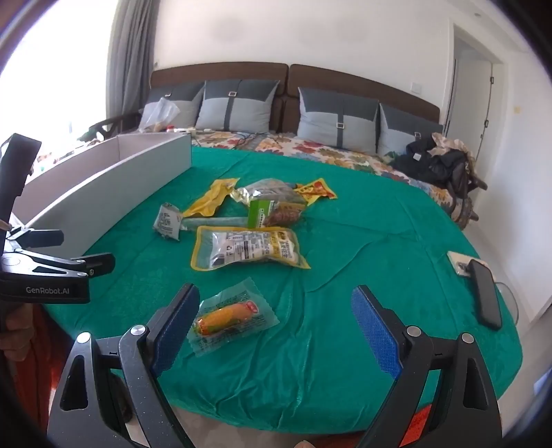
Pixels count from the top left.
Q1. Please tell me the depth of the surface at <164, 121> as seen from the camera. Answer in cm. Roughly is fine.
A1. about 131 cm

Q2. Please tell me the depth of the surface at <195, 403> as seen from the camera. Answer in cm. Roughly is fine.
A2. about 13 cm

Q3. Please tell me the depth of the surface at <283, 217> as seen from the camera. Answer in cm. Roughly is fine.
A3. about 33 cm

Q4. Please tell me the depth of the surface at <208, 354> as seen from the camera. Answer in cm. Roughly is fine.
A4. about 17 cm

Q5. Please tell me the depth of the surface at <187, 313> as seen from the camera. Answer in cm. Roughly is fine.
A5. about 9 cm

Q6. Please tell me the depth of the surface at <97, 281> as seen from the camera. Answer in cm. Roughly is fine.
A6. about 21 cm

